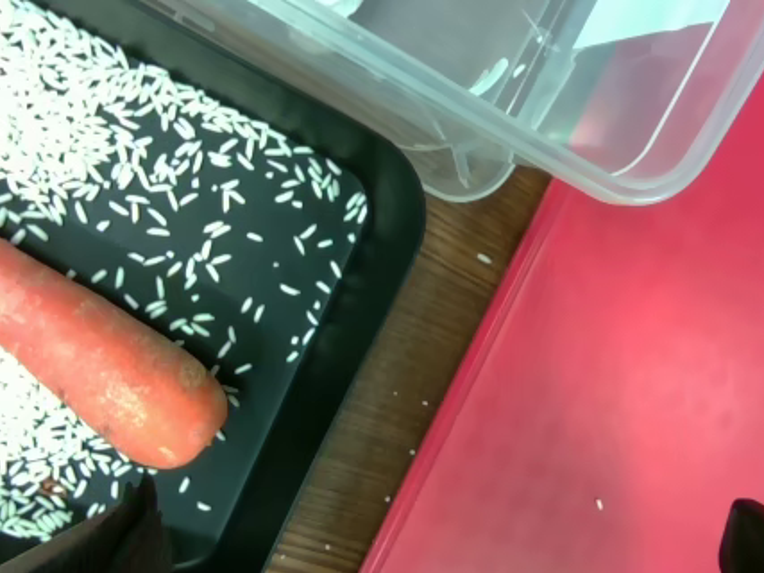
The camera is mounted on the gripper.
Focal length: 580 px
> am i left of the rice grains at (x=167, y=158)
nope
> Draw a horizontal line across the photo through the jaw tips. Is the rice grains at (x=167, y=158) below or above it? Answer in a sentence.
The rice grains at (x=167, y=158) appears above the jaw tips in the photo.
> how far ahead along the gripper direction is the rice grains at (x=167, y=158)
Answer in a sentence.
The forward distance from the fingertips along the approach axis to the rice grains at (x=167, y=158) is 117 mm.
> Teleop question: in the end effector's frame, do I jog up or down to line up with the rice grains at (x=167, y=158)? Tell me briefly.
Move up.
